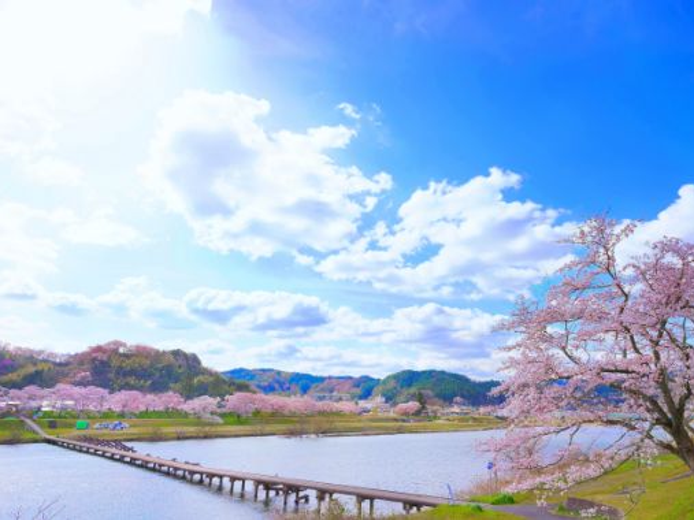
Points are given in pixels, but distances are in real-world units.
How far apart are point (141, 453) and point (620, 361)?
67.8 metres

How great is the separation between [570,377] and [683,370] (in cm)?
291

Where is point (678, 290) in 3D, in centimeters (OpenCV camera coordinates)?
(933, 86, 1401)

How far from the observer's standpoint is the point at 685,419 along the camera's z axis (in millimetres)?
14976

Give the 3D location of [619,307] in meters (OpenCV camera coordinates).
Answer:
(7.98, 1.38, 14.63)

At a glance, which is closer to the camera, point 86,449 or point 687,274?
point 687,274

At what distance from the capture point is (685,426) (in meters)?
14.5

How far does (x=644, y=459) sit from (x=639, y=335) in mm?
3431

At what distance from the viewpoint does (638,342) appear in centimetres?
1544

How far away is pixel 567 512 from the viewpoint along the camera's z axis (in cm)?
2261

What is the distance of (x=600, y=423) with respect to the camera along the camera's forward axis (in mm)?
13895

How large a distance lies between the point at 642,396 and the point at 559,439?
71.3 meters

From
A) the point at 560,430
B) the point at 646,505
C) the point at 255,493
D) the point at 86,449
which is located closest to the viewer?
the point at 560,430

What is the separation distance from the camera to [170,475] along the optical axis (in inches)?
2035

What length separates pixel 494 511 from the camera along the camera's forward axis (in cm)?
2254

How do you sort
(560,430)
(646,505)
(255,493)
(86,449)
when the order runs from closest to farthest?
(560,430)
(646,505)
(255,493)
(86,449)

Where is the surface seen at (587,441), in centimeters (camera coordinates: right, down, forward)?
(3644, 2738, 7560)

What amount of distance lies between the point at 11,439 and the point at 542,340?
90.1 metres

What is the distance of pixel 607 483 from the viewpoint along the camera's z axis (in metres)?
31.2

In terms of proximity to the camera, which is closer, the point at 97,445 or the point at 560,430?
the point at 560,430

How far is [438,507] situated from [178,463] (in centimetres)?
3500

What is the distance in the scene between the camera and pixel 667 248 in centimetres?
1437

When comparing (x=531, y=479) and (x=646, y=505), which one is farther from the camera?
(x=646, y=505)
